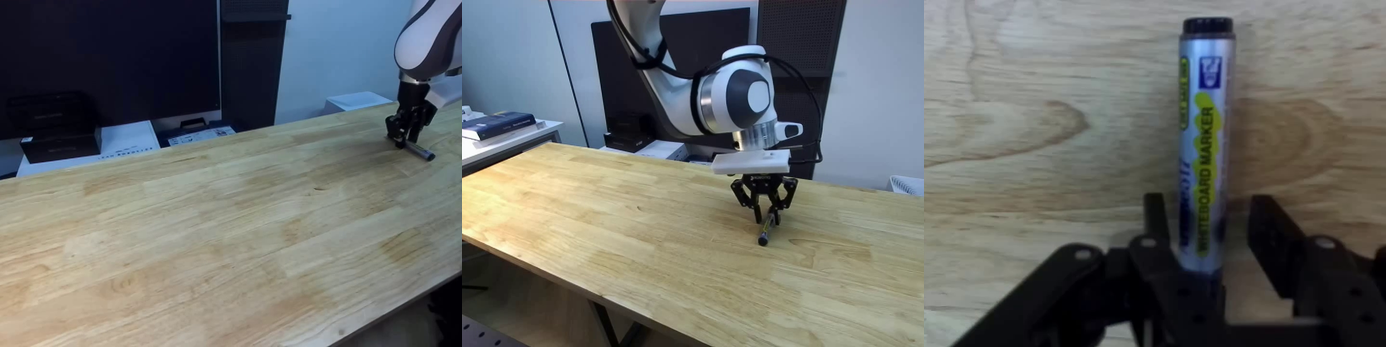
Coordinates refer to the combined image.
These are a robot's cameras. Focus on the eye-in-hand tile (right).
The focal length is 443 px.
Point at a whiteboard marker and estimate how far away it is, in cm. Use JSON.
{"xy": [1204, 140], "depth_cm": 14.8}
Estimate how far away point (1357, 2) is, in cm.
14.7
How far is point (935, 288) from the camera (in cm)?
21.6
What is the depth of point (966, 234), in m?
0.204
